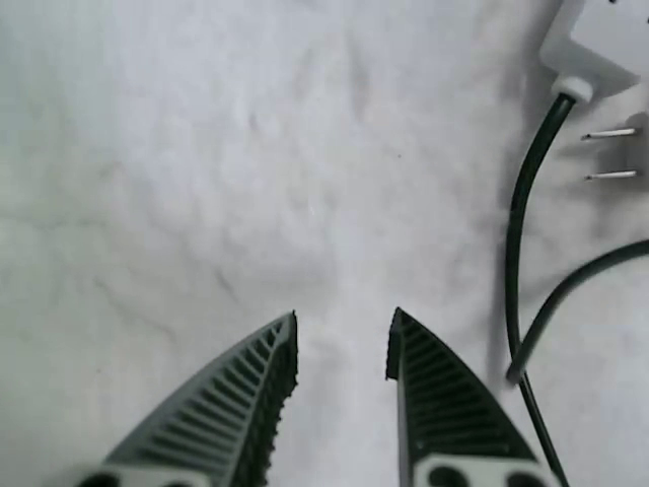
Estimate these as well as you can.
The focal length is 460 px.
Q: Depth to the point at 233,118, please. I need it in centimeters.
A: 15
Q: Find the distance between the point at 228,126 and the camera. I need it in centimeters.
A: 15
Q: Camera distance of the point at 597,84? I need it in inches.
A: 5
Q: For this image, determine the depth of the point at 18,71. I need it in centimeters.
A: 16
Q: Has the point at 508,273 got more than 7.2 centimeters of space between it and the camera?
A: yes
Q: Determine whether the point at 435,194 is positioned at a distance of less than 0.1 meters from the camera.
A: no
